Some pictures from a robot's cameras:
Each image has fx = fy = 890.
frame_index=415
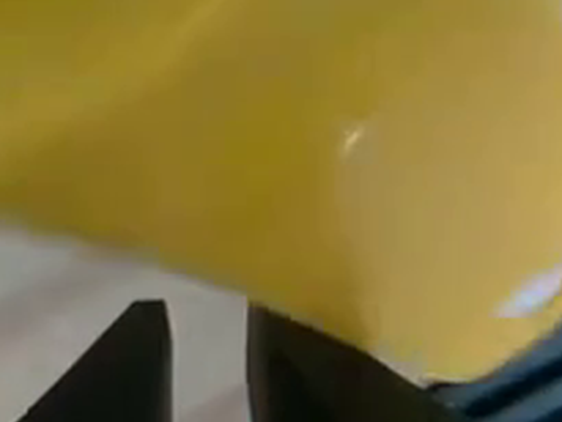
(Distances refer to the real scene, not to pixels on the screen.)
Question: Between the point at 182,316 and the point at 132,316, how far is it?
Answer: 5.1 centimeters

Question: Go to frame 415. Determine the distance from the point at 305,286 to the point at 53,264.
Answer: 4.2 centimeters

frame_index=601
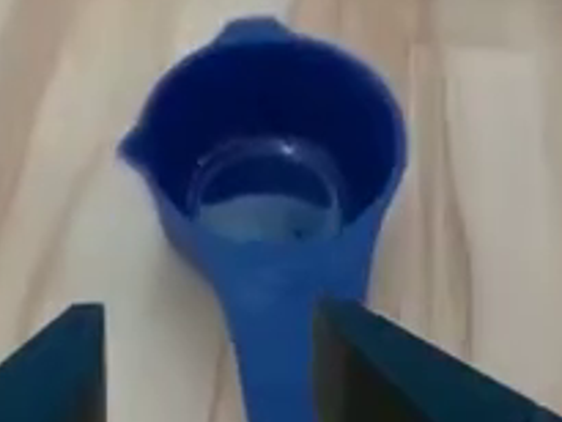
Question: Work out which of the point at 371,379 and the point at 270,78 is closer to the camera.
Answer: The point at 371,379

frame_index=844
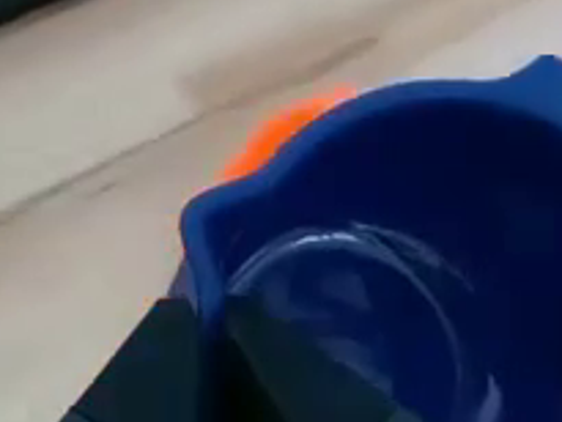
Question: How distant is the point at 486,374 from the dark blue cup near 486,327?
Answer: 0.7 centimeters

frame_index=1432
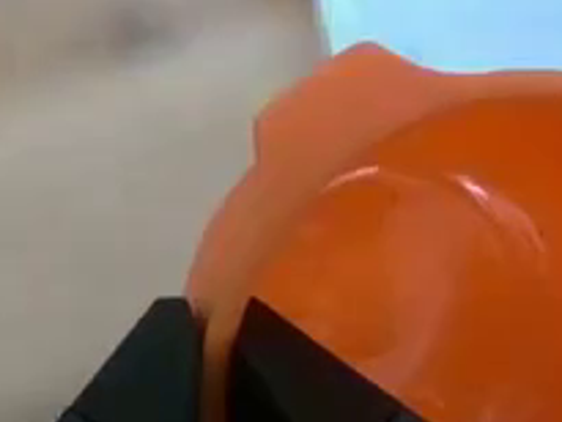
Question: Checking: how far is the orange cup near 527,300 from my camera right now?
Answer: 13.9 centimeters

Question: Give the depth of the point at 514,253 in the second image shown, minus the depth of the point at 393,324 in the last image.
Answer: 16.7 centimeters

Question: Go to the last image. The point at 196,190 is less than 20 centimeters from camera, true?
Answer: No

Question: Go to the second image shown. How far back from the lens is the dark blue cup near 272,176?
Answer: 28.7 centimeters

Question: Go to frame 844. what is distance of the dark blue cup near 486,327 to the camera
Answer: 14.5 centimeters

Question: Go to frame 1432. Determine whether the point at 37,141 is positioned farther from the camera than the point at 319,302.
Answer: Yes

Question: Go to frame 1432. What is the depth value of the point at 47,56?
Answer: 25.6 centimeters

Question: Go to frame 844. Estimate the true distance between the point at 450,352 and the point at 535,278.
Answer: 1.7 centimeters

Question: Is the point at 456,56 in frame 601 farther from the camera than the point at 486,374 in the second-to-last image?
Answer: Yes

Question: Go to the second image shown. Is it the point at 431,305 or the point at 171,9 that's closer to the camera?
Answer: The point at 431,305

